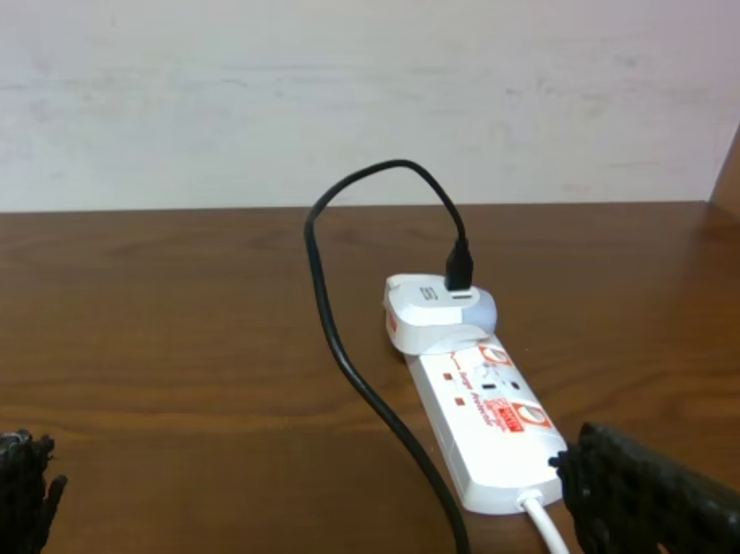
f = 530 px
the white adapter @ (498, 436) depth from viewpoint (centimetres) = 28.7
true length of the white adapter @ (498, 436) (centimetres) = 15.3
